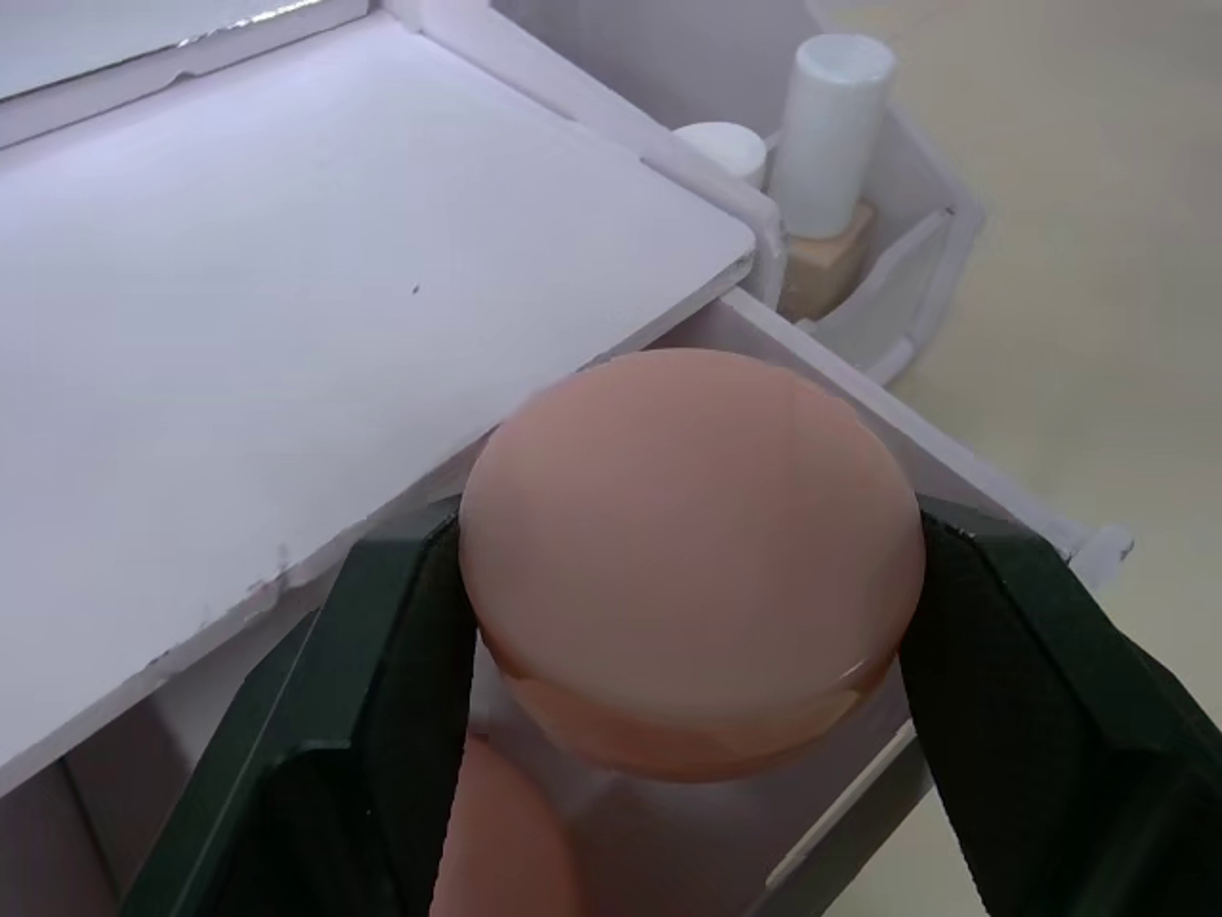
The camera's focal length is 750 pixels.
Q: What's the actual width across the round pink makeup sponge at (694, 549)? [cm] A rough figure will do.
A: 5 centimeters
Q: Give me the range from the camera to the round pink makeup sponge at (694, 549). [cm] A rough figure will do.
A: 8 centimeters
